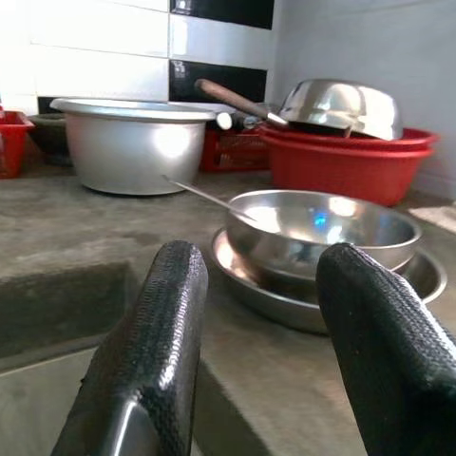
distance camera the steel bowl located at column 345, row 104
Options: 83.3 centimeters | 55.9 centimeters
55.9 centimeters
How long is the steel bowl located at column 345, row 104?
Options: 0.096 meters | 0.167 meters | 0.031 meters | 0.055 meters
0.167 meters
